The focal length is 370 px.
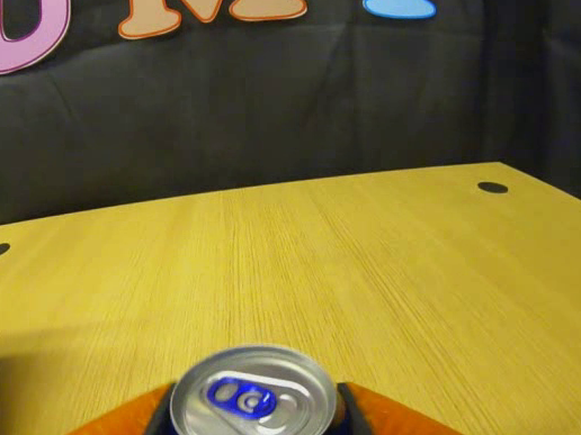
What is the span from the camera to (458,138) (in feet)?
2.415

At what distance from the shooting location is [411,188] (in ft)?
2.026

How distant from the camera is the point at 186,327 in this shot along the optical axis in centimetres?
29.5

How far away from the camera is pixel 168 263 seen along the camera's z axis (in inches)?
16.16

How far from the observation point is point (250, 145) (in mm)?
690

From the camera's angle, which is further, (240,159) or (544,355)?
(240,159)

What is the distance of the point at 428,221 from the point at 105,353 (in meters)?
0.437

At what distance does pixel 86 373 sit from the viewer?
0.233m

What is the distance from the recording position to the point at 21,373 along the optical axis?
8.73 inches

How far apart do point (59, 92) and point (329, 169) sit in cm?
58.9

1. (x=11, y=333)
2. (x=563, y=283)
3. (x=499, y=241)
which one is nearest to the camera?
(x=11, y=333)

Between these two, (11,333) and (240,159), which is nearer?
(11,333)

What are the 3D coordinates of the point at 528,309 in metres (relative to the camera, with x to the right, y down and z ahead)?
(0.231, 0.096, 0.278)

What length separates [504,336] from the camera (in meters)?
0.250

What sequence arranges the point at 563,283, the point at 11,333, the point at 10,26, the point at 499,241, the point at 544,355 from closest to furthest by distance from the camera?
1. the point at 544,355
2. the point at 11,333
3. the point at 563,283
4. the point at 499,241
5. the point at 10,26

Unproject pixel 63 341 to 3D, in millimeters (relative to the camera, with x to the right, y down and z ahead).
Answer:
(-214, 132, 270)

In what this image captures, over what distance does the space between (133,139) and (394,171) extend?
537 millimetres

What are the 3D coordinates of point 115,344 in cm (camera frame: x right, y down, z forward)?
(-15.5, 12.8, 27.1)

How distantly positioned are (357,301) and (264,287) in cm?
9.7

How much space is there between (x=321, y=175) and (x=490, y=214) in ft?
1.189

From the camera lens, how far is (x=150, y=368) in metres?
0.245

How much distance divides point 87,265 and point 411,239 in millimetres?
423

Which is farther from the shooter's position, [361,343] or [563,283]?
[563,283]
